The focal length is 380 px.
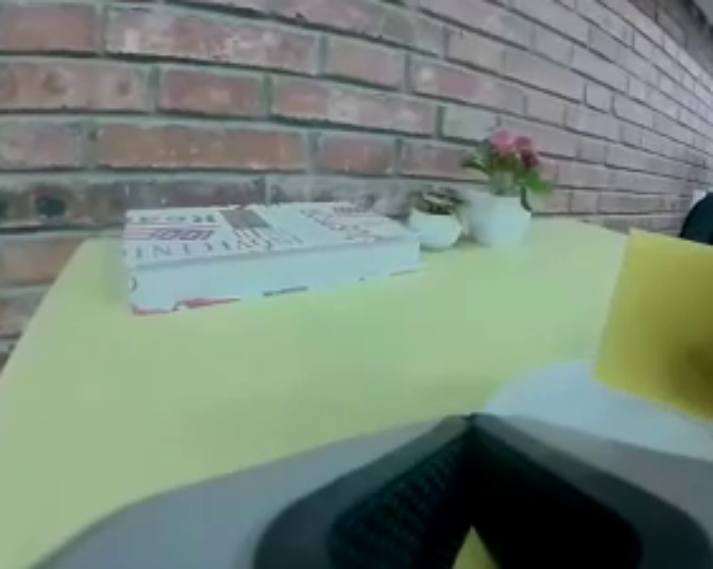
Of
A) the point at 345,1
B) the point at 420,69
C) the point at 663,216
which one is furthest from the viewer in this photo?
the point at 663,216

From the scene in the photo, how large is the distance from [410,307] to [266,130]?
0.281 meters

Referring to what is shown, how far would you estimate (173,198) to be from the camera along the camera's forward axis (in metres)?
0.416

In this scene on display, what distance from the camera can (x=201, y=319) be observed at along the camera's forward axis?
0.257 m

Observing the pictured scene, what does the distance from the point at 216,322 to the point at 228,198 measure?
0.229 meters

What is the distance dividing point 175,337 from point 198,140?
0.859ft

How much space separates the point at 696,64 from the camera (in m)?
0.781

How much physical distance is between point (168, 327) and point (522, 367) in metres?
0.220

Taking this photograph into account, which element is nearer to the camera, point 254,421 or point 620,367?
point 620,367

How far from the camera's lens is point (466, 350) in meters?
0.232

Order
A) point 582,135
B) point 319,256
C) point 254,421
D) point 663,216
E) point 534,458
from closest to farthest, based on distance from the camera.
1. point 534,458
2. point 254,421
3. point 319,256
4. point 582,135
5. point 663,216

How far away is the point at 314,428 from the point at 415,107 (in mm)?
456

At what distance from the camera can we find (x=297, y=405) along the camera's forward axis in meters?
0.183

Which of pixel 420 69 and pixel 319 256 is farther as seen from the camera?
pixel 420 69

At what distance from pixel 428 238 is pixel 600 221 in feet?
2.032

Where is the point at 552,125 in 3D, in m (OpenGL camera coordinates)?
(0.358, 0.299, -0.607)

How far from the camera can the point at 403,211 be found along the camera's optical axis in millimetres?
540

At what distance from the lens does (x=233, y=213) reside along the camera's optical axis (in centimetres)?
38.8

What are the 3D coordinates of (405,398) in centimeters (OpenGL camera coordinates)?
(2.3, -5.7, -18.9)

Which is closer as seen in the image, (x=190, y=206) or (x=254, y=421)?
(x=254, y=421)

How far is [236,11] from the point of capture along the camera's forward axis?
364 millimetres

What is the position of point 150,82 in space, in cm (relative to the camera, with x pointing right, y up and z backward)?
(-22.6, 20.2, -36.2)

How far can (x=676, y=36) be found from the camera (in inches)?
27.27
